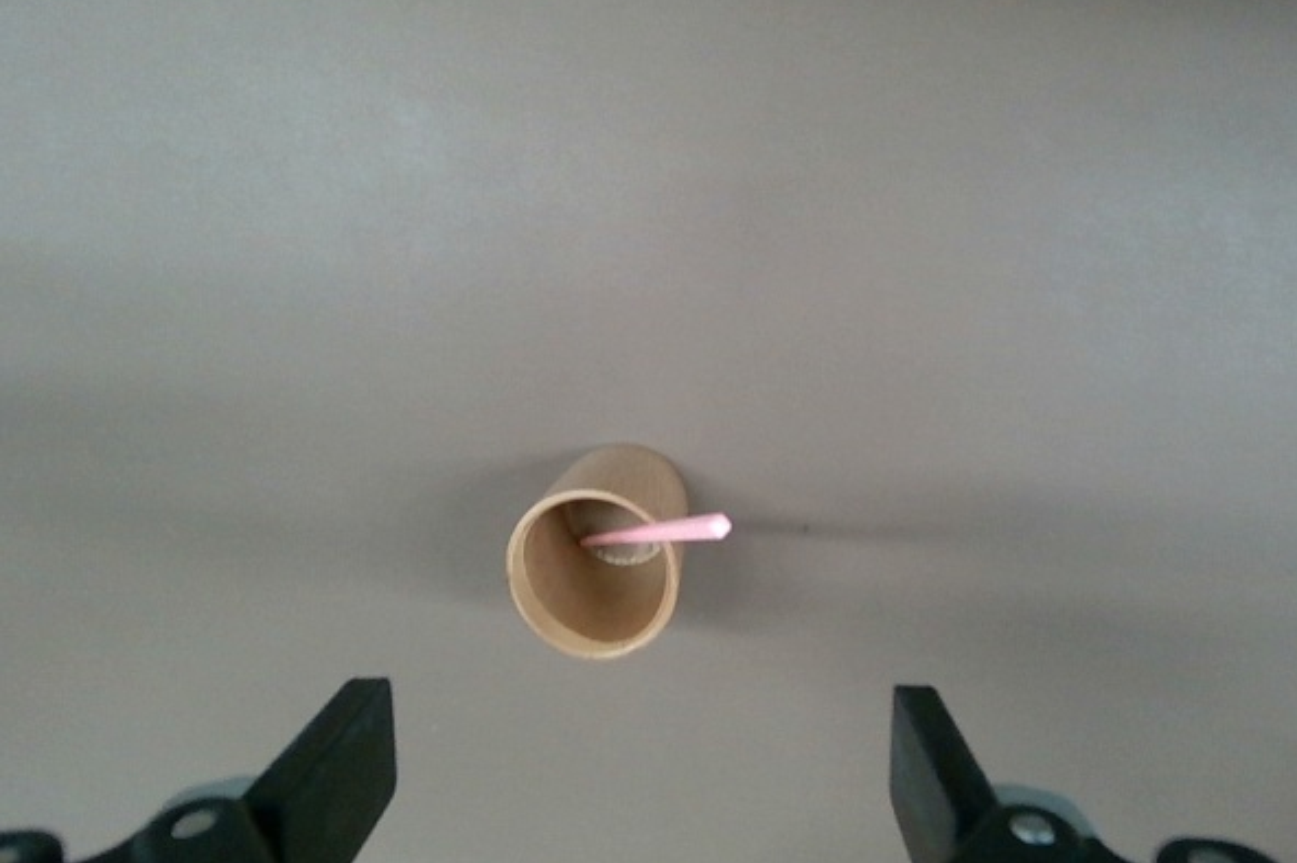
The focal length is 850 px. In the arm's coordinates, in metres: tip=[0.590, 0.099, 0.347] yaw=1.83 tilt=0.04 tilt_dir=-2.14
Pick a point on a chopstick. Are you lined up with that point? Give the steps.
Chopstick: at (660, 531)
Spot straight below the gripper: (698, 443)
Error right in the image ≈ -0.013 m
Error up in the image ≈ -0.016 m
Image right, in the arm's axes = (cos(yaw), sin(yaw)) = (cos(1.83), sin(1.83)) = (-0.256, 0.967)
Image up, in the arm's axes = (-sin(yaw), cos(yaw)) = (-0.967, -0.256)
Move = error right * image right + error up * image up = -0.013 * (-0.256, 0.967) + (-0.016) * (-0.967, -0.256) = (0.019, -0.008) m
New position = tip + move = (0.590, 0.099) + (0.019, -0.008) = (0.609, 0.091) m
Distance to move = sqrt(0.019^2 + (-0.008)^2) = 0.021 m
Lined up (within 0.02 m)? 0.021 >= 0.02, so no
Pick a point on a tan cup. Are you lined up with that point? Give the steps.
Tan cup: at (594, 581)
Spot straight below the gripper: (698, 443)
Error right in the image ≈ -0.058 m
Error up in the image ≈ -0.071 m
Image right, in the arm's axes = (cos(yaw), sin(yaw)) = (cos(1.83), sin(1.83)) = (-0.256, 0.967)
Image up, in the arm's axes = (-sin(yaw), cos(yaw)) = (-0.967, -0.256)
Move = error right * image right + error up * image up = -0.058 * (-0.256, 0.967) + (-0.071) * (-0.967, -0.256) = (0.084, -0.038) m
New position = tip + move = (0.590, 0.099) + (0.084, -0.038) = (0.674, 0.061) m
Distance to move = sqrt(0.084^2 + (-0.038)^2) = 0.092 m
Lined up (within 0.02 m)? 0.092 >= 0.02, so no
